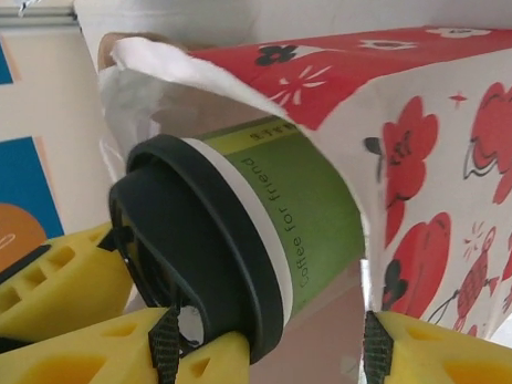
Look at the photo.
1. fingertips to the takeout coffee located at (x=301, y=228), forward component along the approach axis only? Answer in meters. Leave out the unit.
0.04
2. how far is the takeout coffee located at (x=301, y=228) off the gripper centerline, left or right? Answer in meters.
0.01 to the right
